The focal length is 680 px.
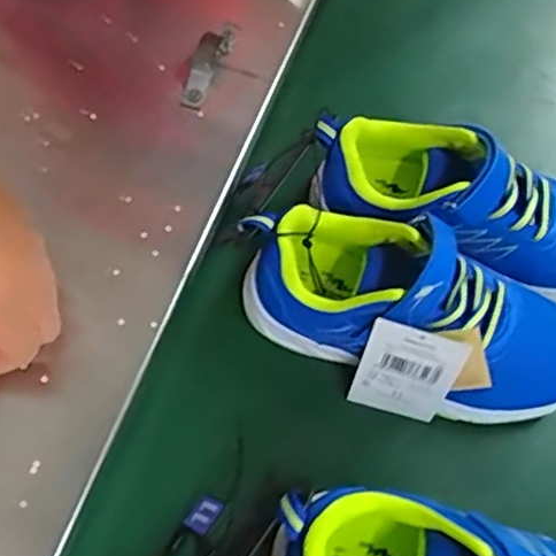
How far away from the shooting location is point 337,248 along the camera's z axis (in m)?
0.406

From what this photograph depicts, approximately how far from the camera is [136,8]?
0.741m

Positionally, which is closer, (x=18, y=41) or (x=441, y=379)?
(x=441, y=379)

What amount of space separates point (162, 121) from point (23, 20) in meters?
0.169

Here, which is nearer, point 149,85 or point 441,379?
point 441,379

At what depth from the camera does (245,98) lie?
0.743 meters

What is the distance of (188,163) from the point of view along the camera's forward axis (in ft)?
2.506

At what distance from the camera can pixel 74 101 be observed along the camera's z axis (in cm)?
74.5

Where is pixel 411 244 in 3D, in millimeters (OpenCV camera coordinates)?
(71, -18, 363)

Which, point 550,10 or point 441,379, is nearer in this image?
point 441,379

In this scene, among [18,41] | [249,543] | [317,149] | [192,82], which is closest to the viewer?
[249,543]

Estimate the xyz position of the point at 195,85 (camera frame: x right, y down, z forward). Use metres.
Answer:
(-0.054, -0.127, 0.450)

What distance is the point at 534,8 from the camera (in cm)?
53.8

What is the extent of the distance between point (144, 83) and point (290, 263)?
1.541 ft

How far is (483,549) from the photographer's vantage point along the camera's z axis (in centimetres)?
29.1

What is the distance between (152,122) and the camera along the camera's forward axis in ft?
2.483

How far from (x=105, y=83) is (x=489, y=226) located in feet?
1.696

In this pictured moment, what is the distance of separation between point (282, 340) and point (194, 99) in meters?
0.173

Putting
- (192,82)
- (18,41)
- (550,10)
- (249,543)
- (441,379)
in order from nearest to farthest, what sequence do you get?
(249,543) → (441,379) → (192,82) → (550,10) → (18,41)

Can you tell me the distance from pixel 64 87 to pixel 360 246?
0.479 meters

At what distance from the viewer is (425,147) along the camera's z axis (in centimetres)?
41.5

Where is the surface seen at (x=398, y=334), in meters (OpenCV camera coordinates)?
(0.060, 0.028, 0.339)

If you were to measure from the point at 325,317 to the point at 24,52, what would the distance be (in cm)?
52.8
